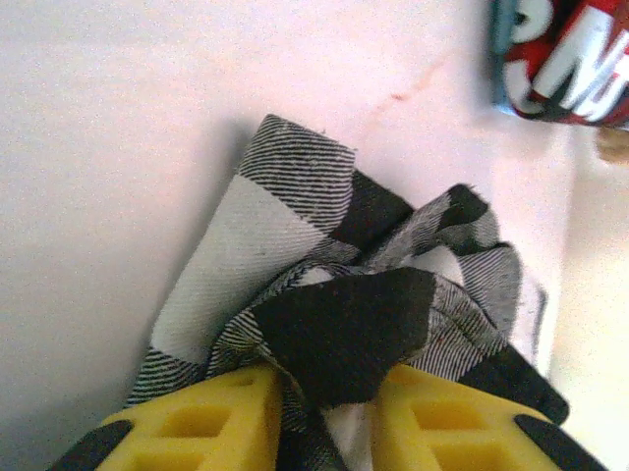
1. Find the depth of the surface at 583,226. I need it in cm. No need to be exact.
56
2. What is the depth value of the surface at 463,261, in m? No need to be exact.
0.13
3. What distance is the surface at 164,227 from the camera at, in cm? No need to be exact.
8
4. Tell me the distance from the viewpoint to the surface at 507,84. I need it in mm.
187
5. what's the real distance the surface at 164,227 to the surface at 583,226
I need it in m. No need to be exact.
0.64
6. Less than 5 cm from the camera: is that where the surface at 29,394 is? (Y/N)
N
